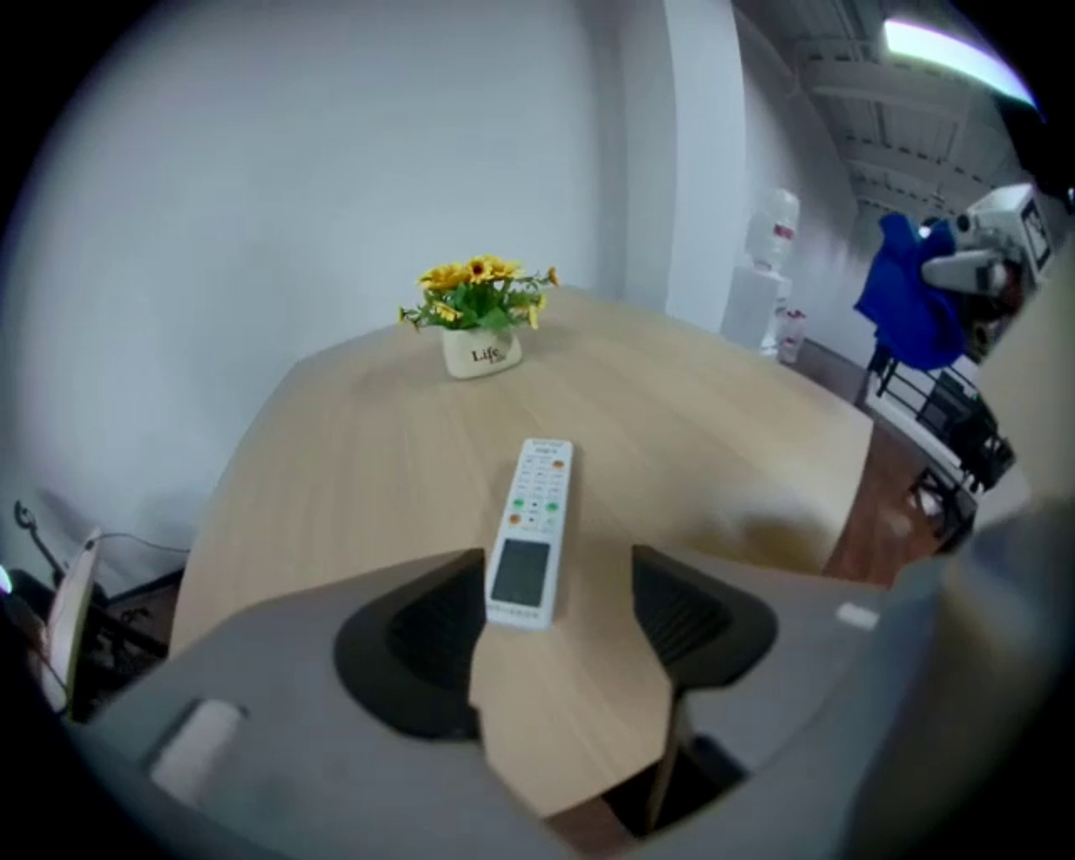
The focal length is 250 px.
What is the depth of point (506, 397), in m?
0.329
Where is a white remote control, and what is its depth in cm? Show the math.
Pixel: (533, 529)
Endpoints: (498, 529), (563, 537)
Span in pixels = √((563 − 498)² + (537 − 529)²) = 65 px
Physical span ≈ 4.7 cm
Distance from the camera = focal length × physical span / span in pixels = 250 × 4.7 / 65 = 18.1 cm
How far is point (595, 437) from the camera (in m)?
0.262
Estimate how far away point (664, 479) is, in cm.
21.5
